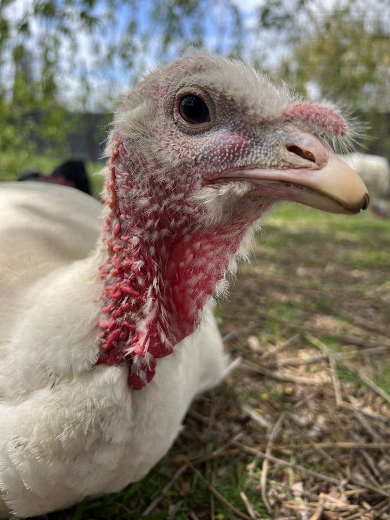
distance camera the dry twig at (266, 462) Answer: 40.5 cm.
Which is further into the scene, the spot at pixel (297, 358) or the spot at pixel (249, 98)? Answer: The spot at pixel (297, 358).
The spot at pixel (215, 194) is how far from the camera? Answer: 28.0 cm.
